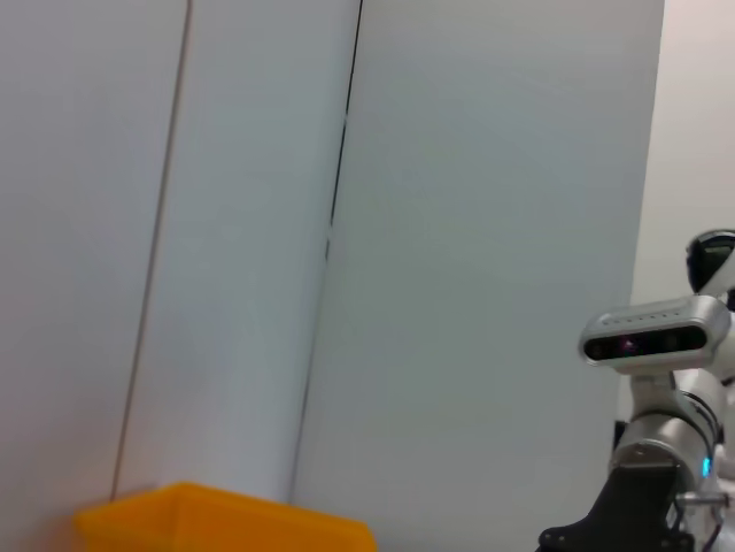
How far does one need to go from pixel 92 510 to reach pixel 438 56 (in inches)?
27.60

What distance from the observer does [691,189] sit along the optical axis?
103.32 inches

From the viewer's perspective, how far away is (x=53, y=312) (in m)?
0.500

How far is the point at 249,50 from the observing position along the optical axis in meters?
0.701

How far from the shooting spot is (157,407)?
64.2 centimetres

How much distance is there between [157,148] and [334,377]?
1.587 feet

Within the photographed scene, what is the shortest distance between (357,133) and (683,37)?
2.243m

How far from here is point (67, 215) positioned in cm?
49.6

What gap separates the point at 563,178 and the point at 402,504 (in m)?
0.472

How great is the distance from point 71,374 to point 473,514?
22.37 inches

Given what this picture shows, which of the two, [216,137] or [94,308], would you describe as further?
[216,137]

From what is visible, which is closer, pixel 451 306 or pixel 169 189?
pixel 169 189

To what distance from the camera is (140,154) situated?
560 millimetres

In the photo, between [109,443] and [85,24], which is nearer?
[85,24]

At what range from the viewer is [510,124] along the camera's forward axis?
0.913 metres

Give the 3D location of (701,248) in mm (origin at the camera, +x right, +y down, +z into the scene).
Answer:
(976, -86, 2021)

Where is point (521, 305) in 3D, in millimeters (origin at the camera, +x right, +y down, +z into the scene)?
(208, 34, 898)

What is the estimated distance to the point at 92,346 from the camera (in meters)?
0.544

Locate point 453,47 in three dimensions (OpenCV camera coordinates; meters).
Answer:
(0.125, -0.310, 0.944)

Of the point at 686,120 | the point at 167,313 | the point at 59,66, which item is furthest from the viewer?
the point at 686,120

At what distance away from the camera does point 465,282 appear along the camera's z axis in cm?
92.2

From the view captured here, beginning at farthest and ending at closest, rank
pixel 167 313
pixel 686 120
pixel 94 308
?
pixel 686 120 → pixel 167 313 → pixel 94 308

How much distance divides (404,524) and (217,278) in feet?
1.455
